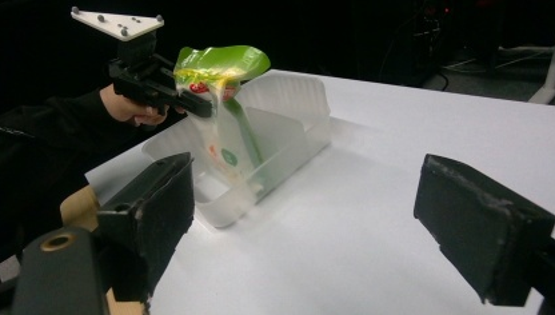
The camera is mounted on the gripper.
Q: Tell me which of the pouch near [224, 123] and point [268, 275] is more distant from the lens.
A: The pouch near [224, 123]
Q: Can you tell how far point [519, 44] is from the camera?
A: 173.2 centimeters
Q: In this picture, how far from the camera is point [543, 150]?
A: 31.7 centimeters
Q: Point [474, 54] nearer to the lens than point [367, 212]?
A: No
